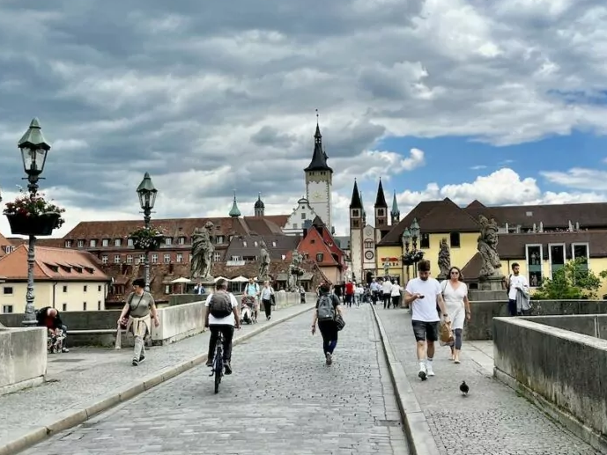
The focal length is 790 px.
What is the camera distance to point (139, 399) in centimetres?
1135

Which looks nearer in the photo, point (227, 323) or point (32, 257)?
point (227, 323)

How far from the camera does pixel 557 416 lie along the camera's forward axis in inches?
336

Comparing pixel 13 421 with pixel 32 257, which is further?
pixel 32 257

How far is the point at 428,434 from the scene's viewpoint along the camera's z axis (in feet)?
25.8

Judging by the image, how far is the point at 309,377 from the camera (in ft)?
44.2

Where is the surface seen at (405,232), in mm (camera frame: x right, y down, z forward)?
(6006, 314, 46697)

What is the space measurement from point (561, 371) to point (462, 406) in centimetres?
164

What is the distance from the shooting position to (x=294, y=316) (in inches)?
1501

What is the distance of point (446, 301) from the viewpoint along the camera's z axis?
14049 millimetres

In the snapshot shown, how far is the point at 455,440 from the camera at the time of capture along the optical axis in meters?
7.70

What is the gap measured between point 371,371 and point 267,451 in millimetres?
7445

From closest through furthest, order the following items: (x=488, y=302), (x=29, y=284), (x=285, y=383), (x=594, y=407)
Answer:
(x=594, y=407)
(x=285, y=383)
(x=29, y=284)
(x=488, y=302)

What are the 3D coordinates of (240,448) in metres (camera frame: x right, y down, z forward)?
(-0.61, 2.13, 7.61)

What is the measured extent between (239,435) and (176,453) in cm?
106

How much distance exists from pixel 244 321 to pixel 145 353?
13.2 meters

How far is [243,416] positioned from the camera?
9.48m

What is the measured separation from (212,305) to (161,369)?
94.9 inches

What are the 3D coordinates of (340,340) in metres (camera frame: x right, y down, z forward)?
(1.06, 3.25, 22.86)

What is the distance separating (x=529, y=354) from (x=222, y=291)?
502 cm

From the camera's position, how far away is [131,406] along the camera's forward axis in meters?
10.7

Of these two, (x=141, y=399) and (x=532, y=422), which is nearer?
(x=532, y=422)

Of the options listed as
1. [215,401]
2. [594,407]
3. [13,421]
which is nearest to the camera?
[594,407]
